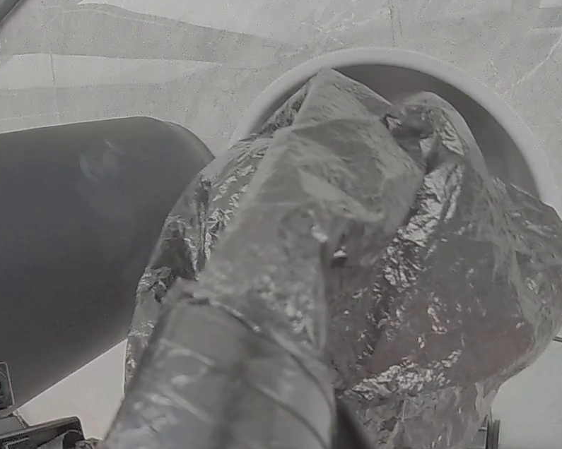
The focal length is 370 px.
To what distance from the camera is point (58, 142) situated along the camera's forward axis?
0.386 metres

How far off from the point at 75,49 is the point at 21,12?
34.7 cm

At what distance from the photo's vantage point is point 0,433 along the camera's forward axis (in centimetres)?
15.1

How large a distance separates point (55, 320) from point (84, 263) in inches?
2.56

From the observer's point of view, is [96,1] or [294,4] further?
[96,1]

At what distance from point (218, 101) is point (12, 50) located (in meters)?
0.827

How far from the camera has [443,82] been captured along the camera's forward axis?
17.7cm

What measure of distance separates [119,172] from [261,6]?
29.4 centimetres

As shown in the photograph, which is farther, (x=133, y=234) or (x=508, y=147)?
(x=133, y=234)

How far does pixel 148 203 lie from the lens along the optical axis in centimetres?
43.4

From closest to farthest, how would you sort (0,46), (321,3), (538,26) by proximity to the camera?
(538,26), (321,3), (0,46)

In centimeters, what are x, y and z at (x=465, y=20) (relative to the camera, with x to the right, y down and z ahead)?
(20.3, -22.5, 34.1)

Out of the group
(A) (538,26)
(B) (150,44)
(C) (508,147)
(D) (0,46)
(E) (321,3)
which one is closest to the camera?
(C) (508,147)

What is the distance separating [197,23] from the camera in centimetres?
52.1

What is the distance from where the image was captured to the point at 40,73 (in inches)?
31.78

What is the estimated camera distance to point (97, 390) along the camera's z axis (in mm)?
1105

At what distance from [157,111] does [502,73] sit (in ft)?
1.772

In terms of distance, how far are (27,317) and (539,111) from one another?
0.564m

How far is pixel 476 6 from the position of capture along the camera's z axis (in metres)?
0.329

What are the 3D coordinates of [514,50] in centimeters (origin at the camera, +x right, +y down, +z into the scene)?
(25.1, -18.7, 32.4)

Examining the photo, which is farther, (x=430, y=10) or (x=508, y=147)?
(x=430, y=10)

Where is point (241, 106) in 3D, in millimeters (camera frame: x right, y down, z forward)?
(-60, -174, 525)

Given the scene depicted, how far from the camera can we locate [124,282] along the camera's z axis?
1.333ft
